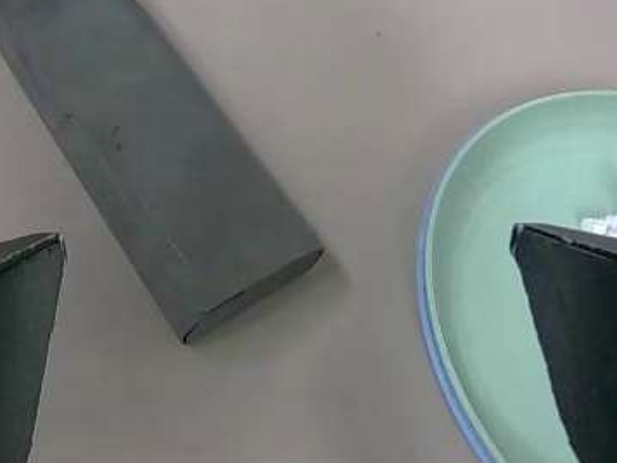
**Question:** how much deeper in the frame is the spot at pixel (220, 0) than the spot at pixel (159, 446)
**Answer:** 80 mm

**Question:** Estimate the distance between the camera and the spot at pixel (317, 448).
**Answer:** 233 mm

**Question:** Check which of the spot at pixel (434, 336) and the spot at pixel (431, 121) is farther from the camera.
**Answer:** the spot at pixel (431, 121)

